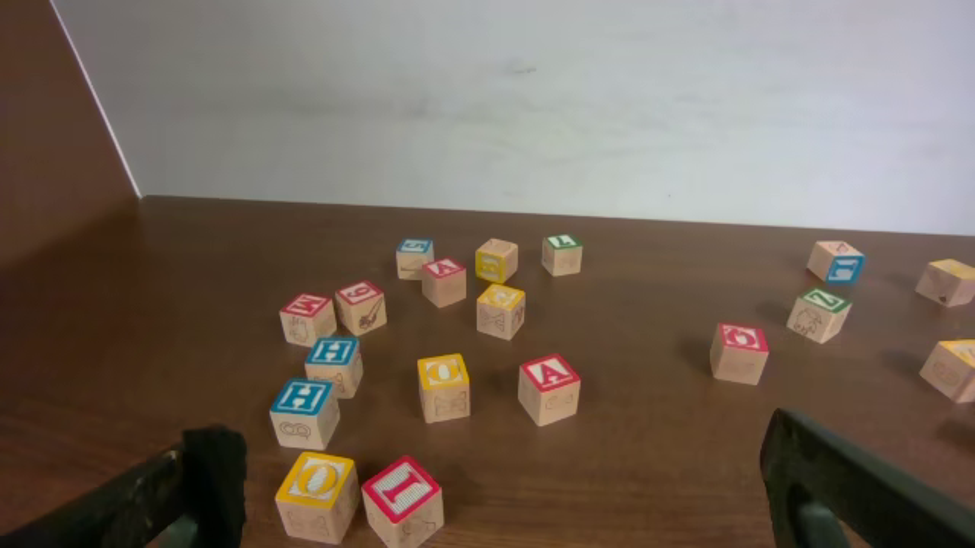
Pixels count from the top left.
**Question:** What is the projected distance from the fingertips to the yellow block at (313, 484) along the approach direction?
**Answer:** 105 mm

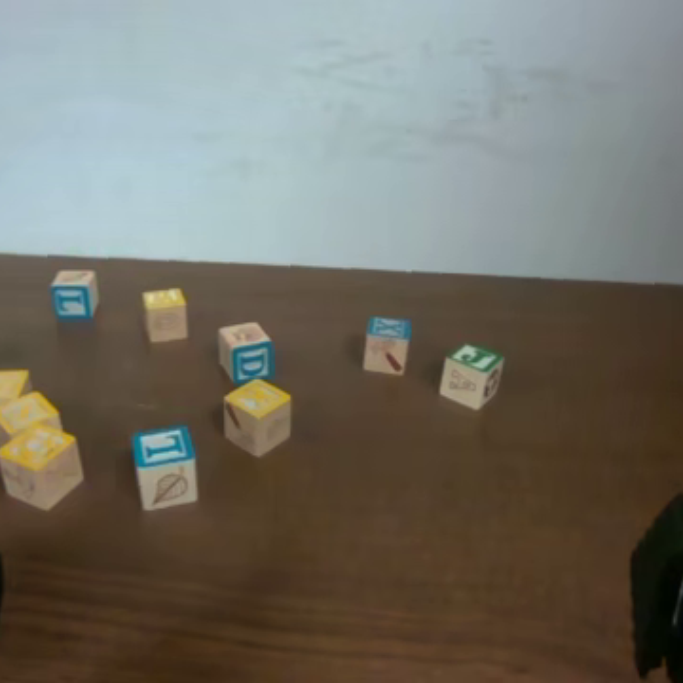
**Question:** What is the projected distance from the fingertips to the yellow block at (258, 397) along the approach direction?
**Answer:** 254 mm

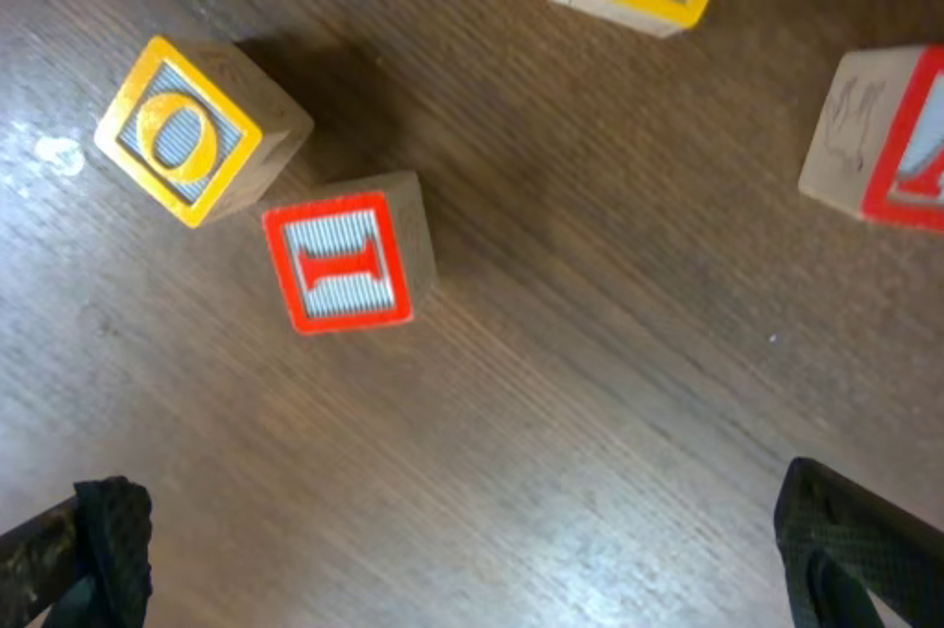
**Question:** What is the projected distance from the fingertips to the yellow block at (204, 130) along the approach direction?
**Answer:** 60 mm

